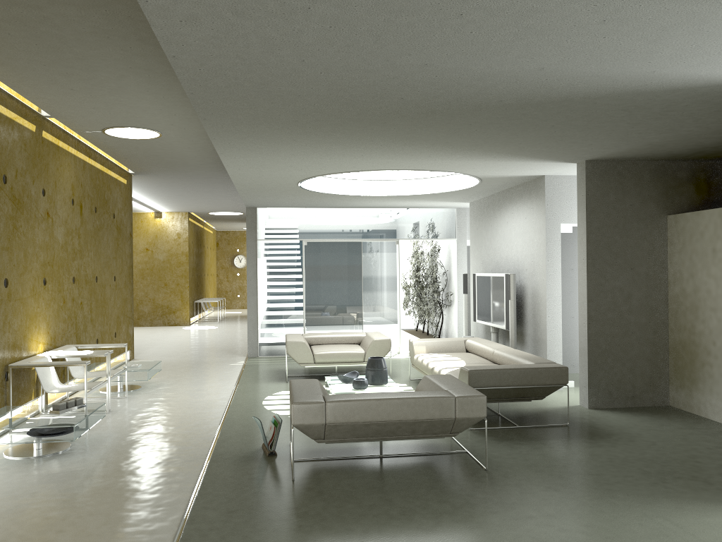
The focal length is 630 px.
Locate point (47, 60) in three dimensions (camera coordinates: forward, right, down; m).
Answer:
(5.18, -2.60, -1.74)

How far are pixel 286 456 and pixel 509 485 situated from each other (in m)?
1.82

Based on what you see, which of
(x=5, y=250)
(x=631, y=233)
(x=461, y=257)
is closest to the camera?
(x=5, y=250)

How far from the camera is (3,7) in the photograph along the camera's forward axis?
4.15 m

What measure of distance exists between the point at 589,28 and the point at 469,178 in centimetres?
578

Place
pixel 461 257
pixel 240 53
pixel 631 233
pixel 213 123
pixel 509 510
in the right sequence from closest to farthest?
pixel 240 53 < pixel 509 510 < pixel 213 123 < pixel 631 233 < pixel 461 257

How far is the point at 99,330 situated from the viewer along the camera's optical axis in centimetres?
909

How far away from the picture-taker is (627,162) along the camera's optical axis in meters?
6.86

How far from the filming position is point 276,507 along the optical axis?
13.3ft

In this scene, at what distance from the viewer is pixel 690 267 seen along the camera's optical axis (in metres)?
6.53

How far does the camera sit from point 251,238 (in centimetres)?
1129

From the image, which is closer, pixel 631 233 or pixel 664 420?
pixel 664 420

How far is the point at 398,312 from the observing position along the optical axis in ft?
38.0

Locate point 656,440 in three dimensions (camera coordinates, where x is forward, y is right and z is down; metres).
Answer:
(5.54, 2.62, 1.50)

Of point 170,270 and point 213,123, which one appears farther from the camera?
point 170,270

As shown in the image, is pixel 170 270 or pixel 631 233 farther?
pixel 170 270

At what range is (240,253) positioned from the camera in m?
26.1

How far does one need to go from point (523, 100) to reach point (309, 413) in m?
2.70

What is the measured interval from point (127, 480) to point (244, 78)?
9.88ft

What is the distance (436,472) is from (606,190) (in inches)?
151

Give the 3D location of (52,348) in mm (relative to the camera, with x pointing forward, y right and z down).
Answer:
(7234, -3569, 901)

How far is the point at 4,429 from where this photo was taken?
16.4 ft

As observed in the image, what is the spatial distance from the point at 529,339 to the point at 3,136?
654 cm
